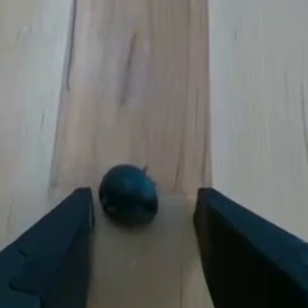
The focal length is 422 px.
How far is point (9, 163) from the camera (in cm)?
11.7
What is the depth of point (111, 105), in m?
0.119
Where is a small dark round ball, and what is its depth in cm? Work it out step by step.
Position in the image: (129, 194)
Opposite edges: (128, 165), (128, 228)
Size in pixels = 228 - 165 = 63 px
Physical size: about 1.6 cm
Depth = focal length * physical size / size in pixels = 422 * 1.6 / 63 = 10.7 cm
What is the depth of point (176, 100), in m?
0.115
